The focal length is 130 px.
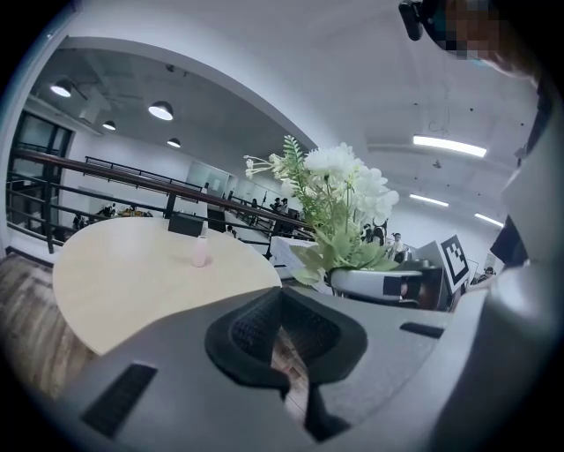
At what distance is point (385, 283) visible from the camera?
104mm

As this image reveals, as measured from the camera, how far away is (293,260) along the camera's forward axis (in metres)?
1.350

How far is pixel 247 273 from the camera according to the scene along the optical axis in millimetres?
592

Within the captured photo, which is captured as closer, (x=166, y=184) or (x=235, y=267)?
(x=235, y=267)

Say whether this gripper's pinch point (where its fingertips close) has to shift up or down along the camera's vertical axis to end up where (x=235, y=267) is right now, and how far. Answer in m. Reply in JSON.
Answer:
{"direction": "down", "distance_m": 0.153}

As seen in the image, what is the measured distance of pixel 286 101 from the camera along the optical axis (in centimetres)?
125.6

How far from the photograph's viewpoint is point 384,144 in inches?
98.81

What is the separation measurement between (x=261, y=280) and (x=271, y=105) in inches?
65.20

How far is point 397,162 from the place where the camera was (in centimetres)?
275.7

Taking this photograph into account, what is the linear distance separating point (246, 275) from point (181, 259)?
0.962 feet

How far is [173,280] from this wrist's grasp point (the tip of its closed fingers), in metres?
0.456

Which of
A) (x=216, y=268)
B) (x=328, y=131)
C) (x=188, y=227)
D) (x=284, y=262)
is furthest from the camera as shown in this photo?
(x=328, y=131)

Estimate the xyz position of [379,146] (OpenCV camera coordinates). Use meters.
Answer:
(2.453, -1.968, 2.612)

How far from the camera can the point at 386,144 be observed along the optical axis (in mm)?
2480

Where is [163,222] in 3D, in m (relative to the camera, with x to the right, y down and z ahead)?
(-0.787, -0.010, 0.715)

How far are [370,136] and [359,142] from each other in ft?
1.343

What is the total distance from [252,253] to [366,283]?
790mm

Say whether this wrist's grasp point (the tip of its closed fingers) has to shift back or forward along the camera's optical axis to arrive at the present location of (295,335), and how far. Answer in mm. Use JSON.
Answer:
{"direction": "back", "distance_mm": 24}

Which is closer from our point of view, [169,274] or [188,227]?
[169,274]

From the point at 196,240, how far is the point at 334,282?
31.57 inches

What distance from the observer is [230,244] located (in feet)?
2.784

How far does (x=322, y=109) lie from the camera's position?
5.425 feet

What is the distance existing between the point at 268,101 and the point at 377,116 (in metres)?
2.385

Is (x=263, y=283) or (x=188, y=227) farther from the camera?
(x=188, y=227)

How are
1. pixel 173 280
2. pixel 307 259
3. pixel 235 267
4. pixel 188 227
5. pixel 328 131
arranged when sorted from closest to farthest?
pixel 307 259, pixel 173 280, pixel 235 267, pixel 188 227, pixel 328 131

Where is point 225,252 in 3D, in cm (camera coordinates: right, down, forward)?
(-31.7, 16.0, 70.5)

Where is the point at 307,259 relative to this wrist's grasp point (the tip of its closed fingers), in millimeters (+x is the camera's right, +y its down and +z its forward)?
(22, -14, 38)
